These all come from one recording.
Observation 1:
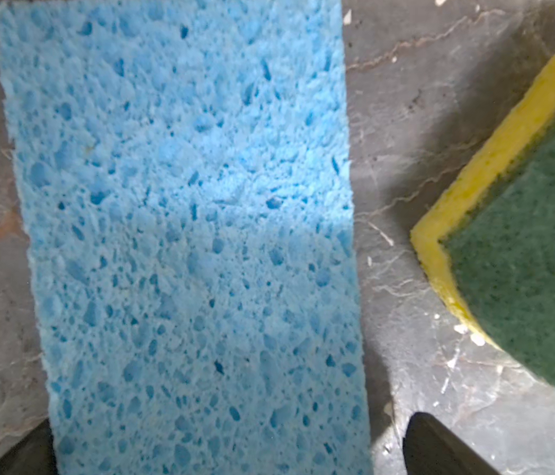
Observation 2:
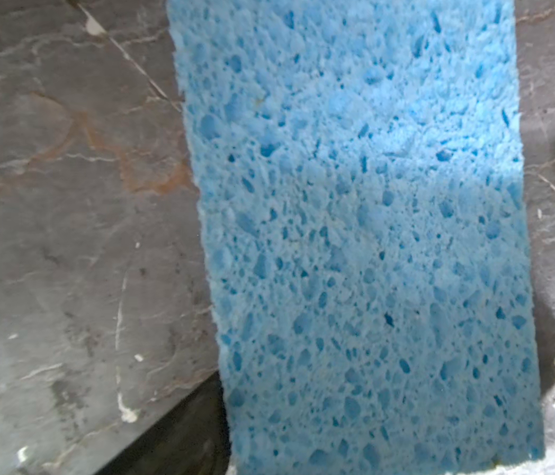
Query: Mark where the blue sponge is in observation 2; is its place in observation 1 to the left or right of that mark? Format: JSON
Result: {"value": "left"}
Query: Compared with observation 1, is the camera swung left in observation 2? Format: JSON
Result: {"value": "yes"}
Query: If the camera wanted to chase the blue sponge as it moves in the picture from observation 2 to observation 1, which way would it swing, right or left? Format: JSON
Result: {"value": "left"}
